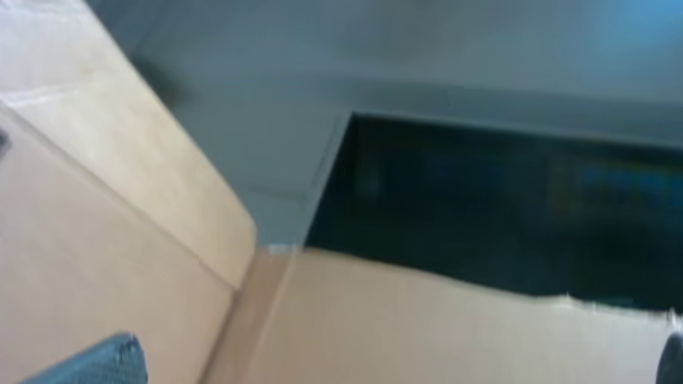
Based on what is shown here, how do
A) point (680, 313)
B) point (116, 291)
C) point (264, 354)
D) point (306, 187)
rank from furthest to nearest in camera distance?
point (306, 187) > point (680, 313) > point (264, 354) > point (116, 291)

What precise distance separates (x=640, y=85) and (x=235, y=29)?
2479 mm

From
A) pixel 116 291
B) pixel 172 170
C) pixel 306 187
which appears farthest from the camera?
pixel 306 187

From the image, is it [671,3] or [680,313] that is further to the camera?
[680,313]

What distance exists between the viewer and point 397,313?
84.9 centimetres

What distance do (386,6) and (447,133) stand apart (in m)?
0.854

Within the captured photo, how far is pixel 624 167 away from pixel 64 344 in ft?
8.901

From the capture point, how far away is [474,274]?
2.547 m

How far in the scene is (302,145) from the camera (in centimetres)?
322.4

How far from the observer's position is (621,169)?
100.26 inches

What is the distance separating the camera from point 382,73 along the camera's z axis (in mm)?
3030

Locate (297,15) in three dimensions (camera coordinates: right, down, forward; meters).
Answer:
(-0.253, -1.057, 2.970)

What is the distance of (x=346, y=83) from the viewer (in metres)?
3.165

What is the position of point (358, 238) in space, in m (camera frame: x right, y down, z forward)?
(0.104, 0.270, 2.849)

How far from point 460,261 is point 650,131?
1.261 m

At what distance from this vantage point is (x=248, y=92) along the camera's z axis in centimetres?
351.8

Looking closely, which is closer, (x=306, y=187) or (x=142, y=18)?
(x=306, y=187)

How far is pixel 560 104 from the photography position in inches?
103.39

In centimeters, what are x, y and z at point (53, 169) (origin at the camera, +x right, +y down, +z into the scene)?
(-32.2, -2.6, 58.6)

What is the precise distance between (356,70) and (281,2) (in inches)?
23.32

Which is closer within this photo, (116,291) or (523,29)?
(116,291)

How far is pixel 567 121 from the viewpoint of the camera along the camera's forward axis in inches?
106.06

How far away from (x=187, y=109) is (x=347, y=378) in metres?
3.178
